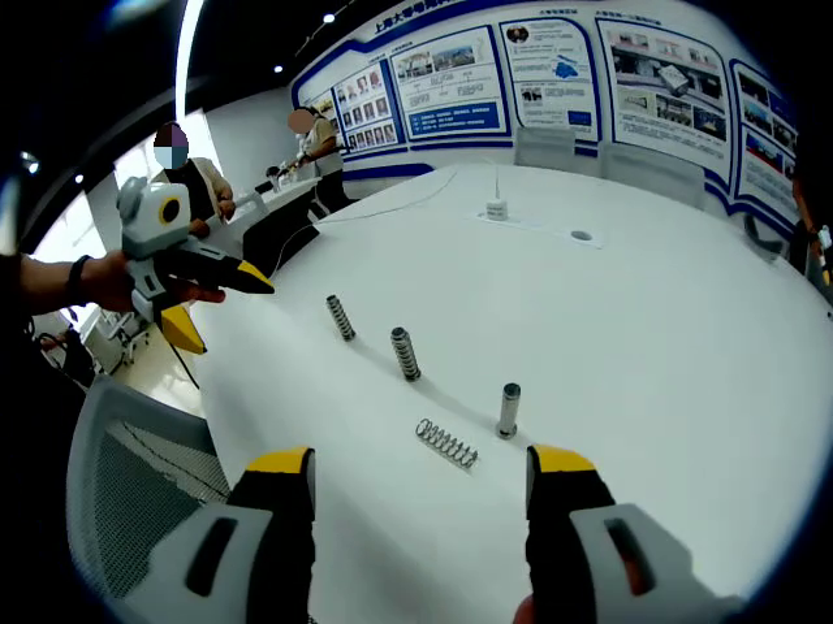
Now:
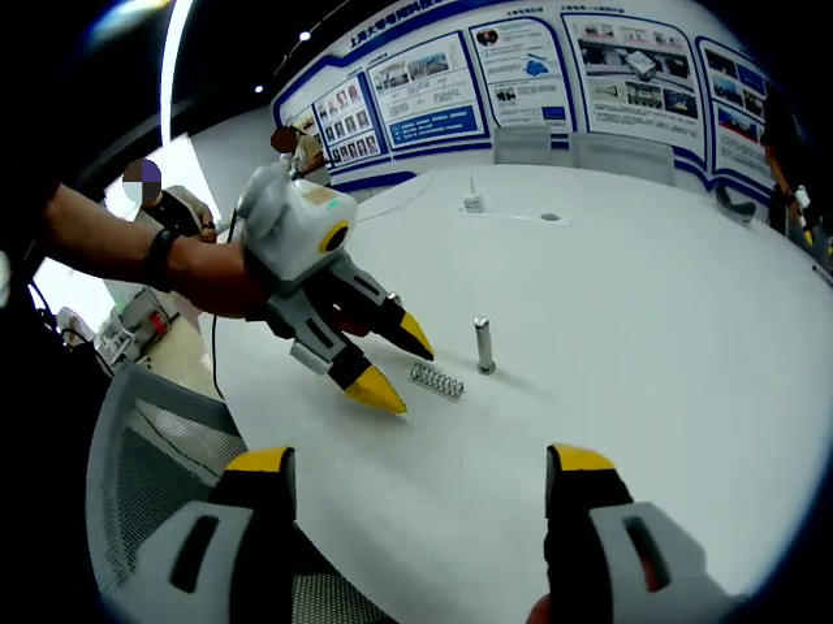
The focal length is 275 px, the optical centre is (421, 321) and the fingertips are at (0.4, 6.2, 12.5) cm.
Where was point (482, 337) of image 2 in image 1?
[509, 404]
